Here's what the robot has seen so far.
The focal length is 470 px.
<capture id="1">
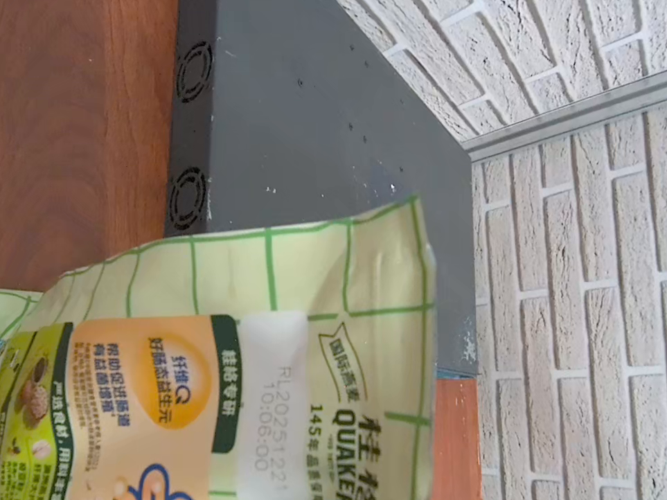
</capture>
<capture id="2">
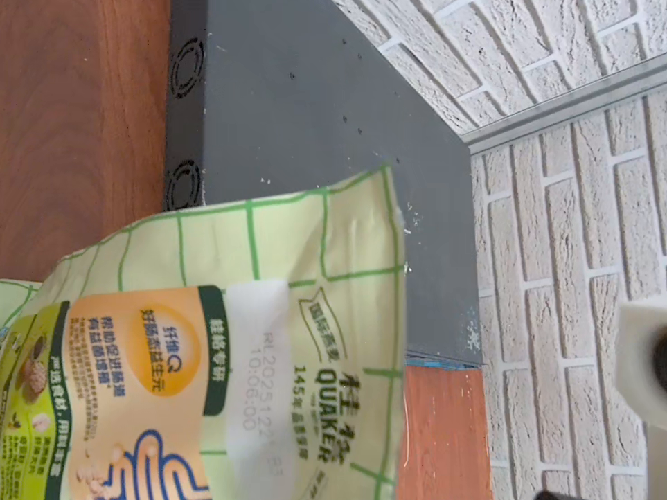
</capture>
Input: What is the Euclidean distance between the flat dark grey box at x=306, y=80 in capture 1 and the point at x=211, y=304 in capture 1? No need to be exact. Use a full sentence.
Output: The distance separating the flat dark grey box at x=306, y=80 in capture 1 and the point at x=211, y=304 in capture 1 is roughly 28 centimeters.
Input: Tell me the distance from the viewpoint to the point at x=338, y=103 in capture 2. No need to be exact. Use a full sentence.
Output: The point at x=338, y=103 in capture 2 is at a depth of 42 centimeters.
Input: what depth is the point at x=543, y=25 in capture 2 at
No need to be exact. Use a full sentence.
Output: The z-distance from the camera to the point at x=543, y=25 in capture 2 is 60 centimeters.
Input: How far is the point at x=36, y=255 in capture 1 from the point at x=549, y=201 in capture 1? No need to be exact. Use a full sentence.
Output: The straight-line distance between the point at x=36, y=255 in capture 1 and the point at x=549, y=201 in capture 1 is 70 centimeters.
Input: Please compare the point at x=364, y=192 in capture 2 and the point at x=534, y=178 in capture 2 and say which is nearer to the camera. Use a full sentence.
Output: In the depth comparison of the point at x=364, y=192 in capture 2 and the point at x=534, y=178 in capture 2, the closer one is the point at x=364, y=192 in capture 2.
